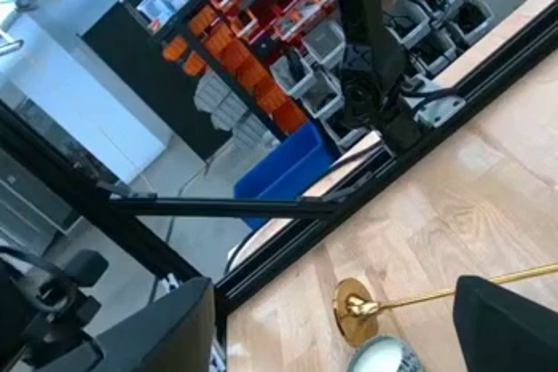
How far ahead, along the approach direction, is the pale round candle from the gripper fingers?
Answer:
Approx. 25.5 cm
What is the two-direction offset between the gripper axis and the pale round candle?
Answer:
Right: 6.7 cm / down: 21.1 cm
